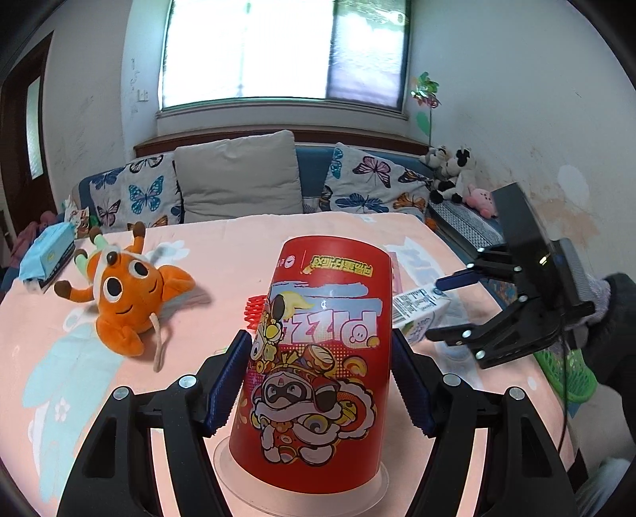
Pixel (383, 377) — depth? Report lengths in mm.

93 mm

Where in the image can you see the upturned red cup?

(324, 358)

